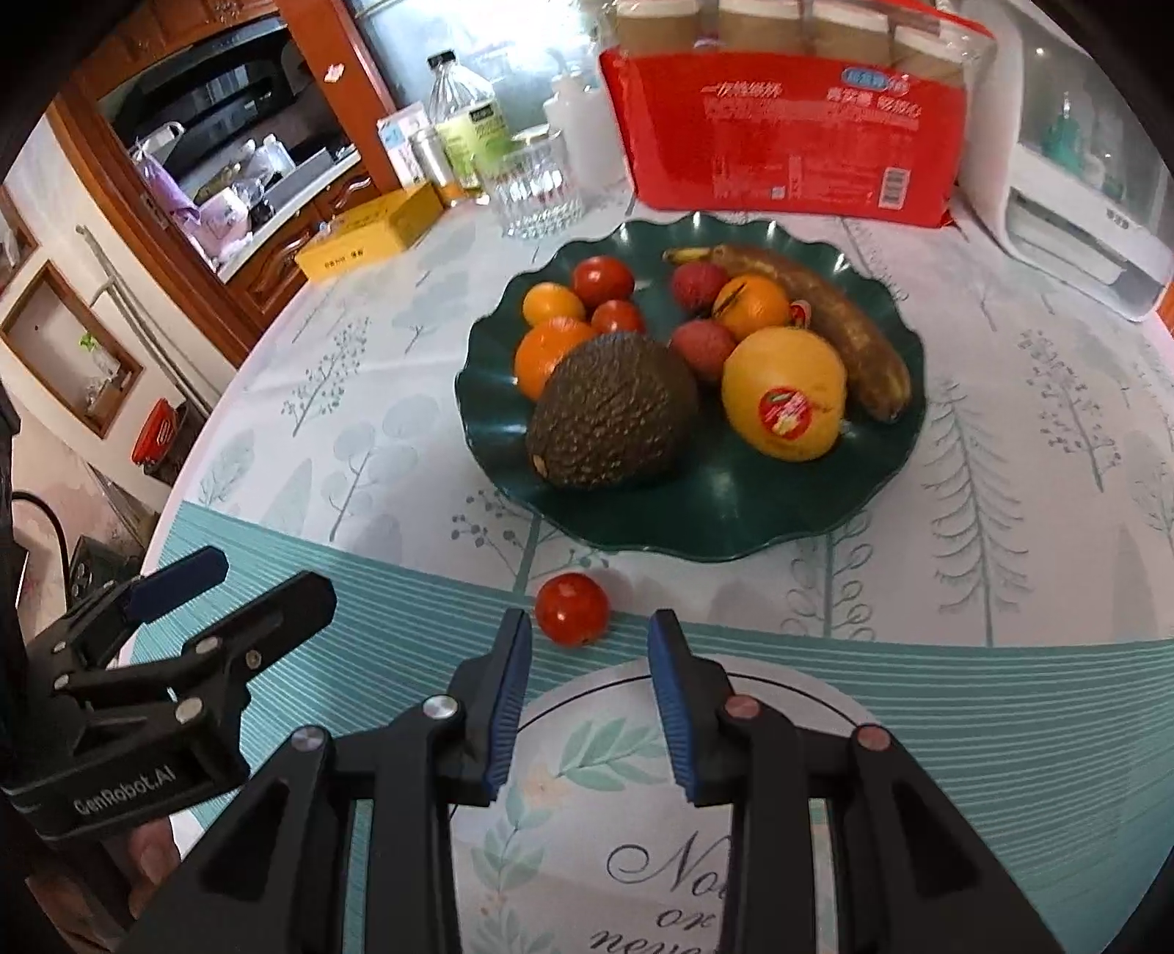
To reach the tomato at 572,607 in this image, which way should the brown banana at 878,376 go vertically?
[a] down [b] up
[a]
In the photo, is the brown banana at 878,376 further right or further left than the dark avocado at 617,405?
[a] right [b] left
[a]
To put the brown banana at 878,376 where the tomato at 572,607 is, should it go right or left in the photo?
[a] right [b] left
[b]
